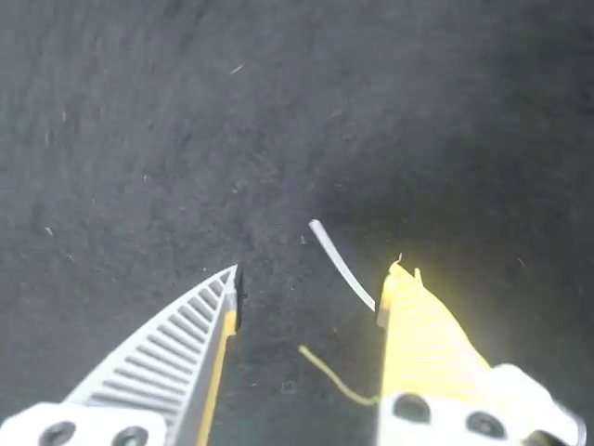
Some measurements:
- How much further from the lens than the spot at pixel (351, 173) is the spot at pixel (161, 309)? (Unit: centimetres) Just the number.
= 2.6
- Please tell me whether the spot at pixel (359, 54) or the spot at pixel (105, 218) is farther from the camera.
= spot at pixel (105, 218)
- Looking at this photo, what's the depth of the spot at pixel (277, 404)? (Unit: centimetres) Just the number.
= 18.7
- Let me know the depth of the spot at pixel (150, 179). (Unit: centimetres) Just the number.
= 15.7
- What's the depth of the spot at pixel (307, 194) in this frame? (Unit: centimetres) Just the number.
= 15.4
